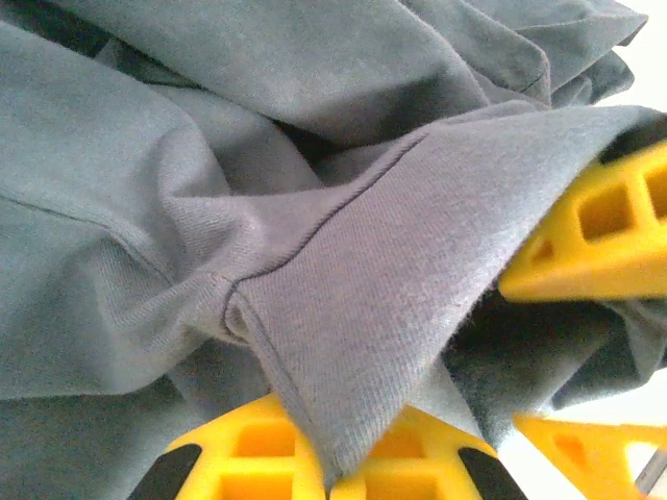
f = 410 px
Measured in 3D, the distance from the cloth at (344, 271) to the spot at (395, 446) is 3.2 cm.
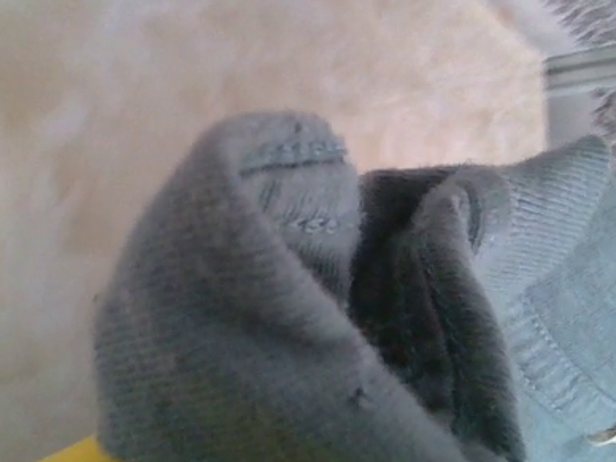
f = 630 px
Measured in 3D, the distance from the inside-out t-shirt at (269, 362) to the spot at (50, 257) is 17.8 cm.
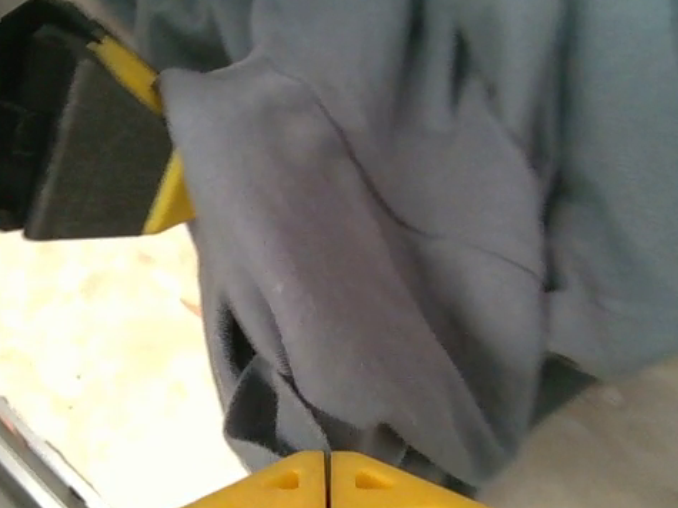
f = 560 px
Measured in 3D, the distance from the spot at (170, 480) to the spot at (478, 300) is 14.4 cm.
